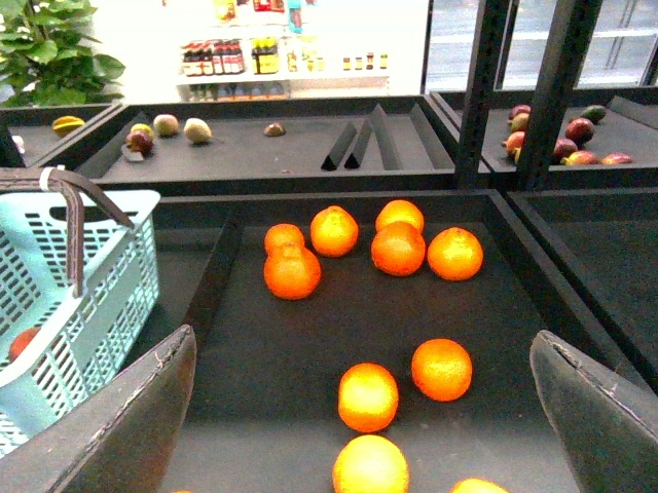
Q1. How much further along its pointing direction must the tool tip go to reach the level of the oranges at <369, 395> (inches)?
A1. about 10.1 inches

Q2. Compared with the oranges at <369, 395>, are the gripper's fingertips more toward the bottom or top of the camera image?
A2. top

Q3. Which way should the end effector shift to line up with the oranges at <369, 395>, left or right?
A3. right

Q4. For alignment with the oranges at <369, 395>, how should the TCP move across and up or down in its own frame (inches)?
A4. right: 1.5 inches and down: 12.6 inches

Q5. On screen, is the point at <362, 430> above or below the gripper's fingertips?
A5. below

